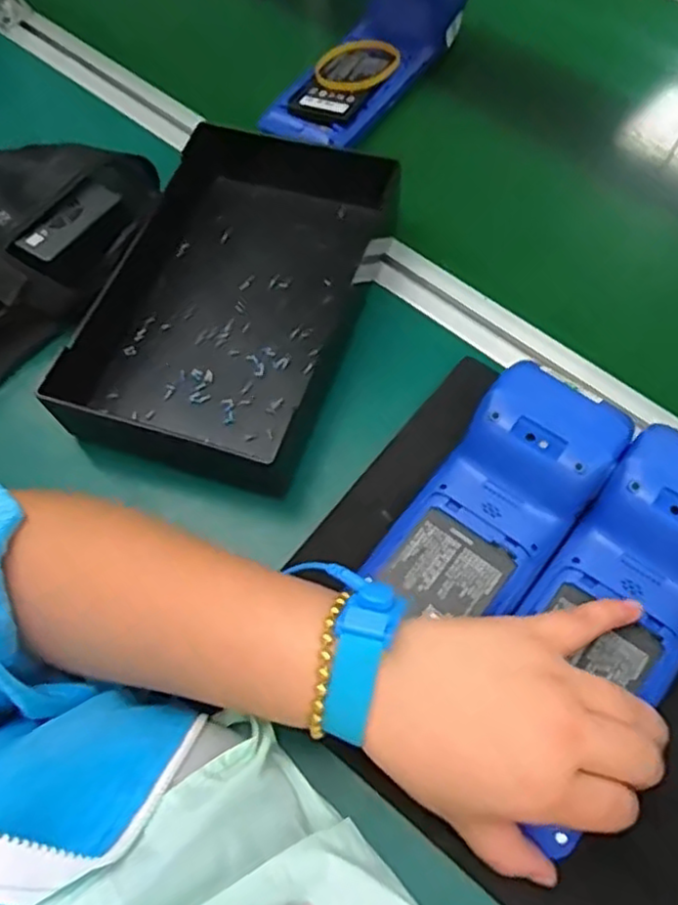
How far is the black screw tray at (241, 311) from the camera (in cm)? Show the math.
Edge pixels: (284, 140), (153, 460)
Real size: about 24.2 cm
Apparent size = sqrt((284 - 153)^2 + (460 - 140)^2) = 346 px
Focal length: about 700 px
Distance from the camera = focal length * real size / apparent size = 700 * 24.2 / 346 = 49.0 cm
